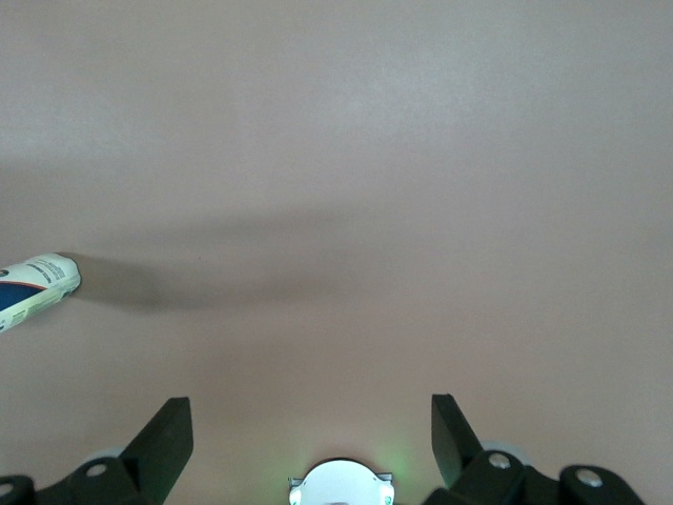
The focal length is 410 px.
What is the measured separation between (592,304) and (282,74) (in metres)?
0.586

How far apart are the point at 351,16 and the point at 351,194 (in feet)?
0.778

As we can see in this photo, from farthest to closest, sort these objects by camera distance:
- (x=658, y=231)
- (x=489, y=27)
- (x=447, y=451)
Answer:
(x=658, y=231) → (x=489, y=27) → (x=447, y=451)

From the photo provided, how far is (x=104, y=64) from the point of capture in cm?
56.0

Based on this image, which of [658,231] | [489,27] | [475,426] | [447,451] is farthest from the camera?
[475,426]

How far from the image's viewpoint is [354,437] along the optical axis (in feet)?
2.326

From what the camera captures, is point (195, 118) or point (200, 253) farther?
point (200, 253)

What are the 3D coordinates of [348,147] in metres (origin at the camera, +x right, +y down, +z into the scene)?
(0.014, -0.152, 0.584)

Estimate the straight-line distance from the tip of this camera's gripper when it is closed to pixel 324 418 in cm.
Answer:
58.1

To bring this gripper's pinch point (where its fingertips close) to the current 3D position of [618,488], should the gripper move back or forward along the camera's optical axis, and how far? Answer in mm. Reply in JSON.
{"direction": "back", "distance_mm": 72}

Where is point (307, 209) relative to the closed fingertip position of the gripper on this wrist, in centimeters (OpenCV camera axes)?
(-3.6, -12.6, 44.4)

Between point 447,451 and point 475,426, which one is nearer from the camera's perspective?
point 447,451

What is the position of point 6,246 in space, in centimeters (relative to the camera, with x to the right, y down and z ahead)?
(-52.0, -1.2, 63.1)

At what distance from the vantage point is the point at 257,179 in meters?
0.598

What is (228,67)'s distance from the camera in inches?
22.00

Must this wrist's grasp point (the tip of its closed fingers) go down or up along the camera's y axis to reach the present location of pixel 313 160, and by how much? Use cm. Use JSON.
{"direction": "up", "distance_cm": 19.5}

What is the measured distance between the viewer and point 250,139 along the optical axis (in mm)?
583

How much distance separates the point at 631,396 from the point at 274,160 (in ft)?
2.299

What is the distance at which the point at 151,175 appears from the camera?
23.55 inches

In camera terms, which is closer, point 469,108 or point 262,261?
point 469,108

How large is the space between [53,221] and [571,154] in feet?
2.557

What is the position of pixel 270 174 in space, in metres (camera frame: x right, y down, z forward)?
(-0.100, -0.117, 0.595)

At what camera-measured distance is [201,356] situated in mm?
673

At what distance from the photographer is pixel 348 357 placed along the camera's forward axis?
0.669 m

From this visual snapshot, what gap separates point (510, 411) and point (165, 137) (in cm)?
70.6

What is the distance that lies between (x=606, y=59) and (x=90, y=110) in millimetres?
720

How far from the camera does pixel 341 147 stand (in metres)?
0.584
